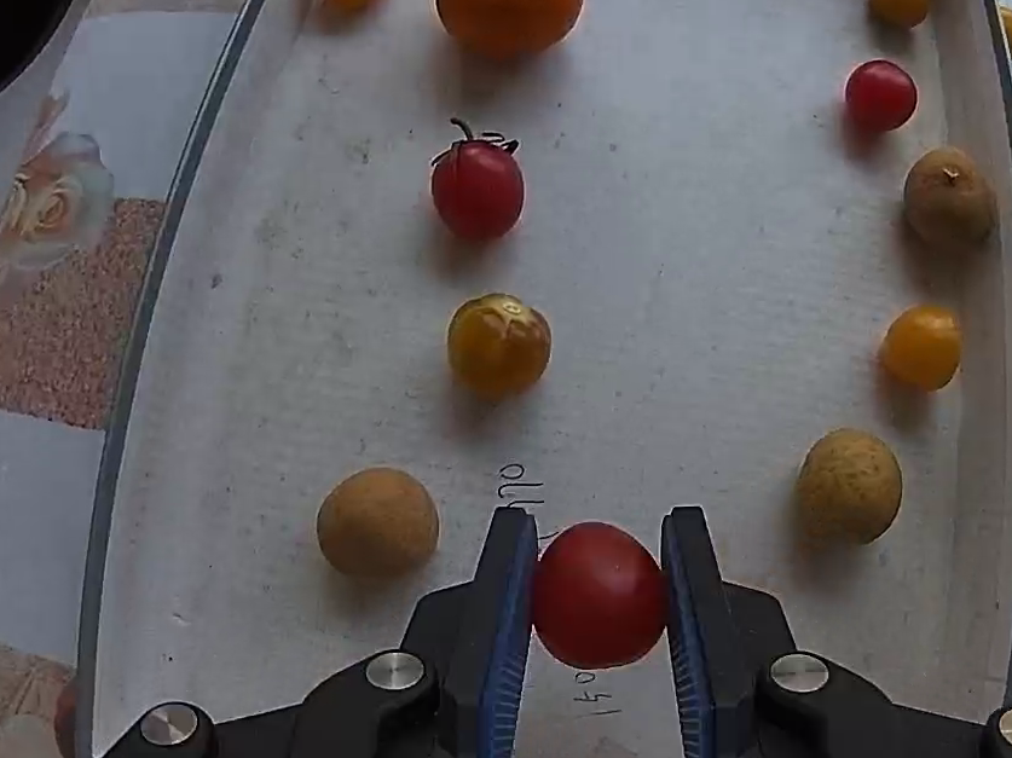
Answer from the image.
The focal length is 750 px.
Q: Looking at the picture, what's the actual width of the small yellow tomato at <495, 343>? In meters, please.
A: ~0.023 meters
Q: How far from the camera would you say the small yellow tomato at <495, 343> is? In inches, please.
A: ~6.1 inches
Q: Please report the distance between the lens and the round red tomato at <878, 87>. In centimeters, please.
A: ~19.4 centimeters
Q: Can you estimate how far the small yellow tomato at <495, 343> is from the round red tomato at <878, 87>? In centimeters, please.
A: ~13.1 centimeters
